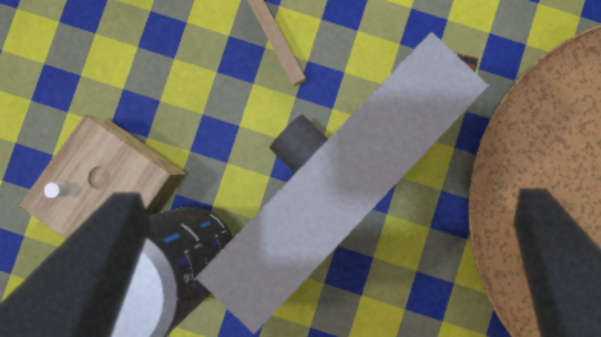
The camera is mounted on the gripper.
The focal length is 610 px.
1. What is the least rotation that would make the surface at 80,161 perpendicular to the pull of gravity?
0 degrees
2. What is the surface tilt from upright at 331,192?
90 degrees
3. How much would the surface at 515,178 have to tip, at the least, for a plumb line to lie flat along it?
90 degrees
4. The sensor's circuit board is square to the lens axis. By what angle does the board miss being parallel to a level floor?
4 degrees
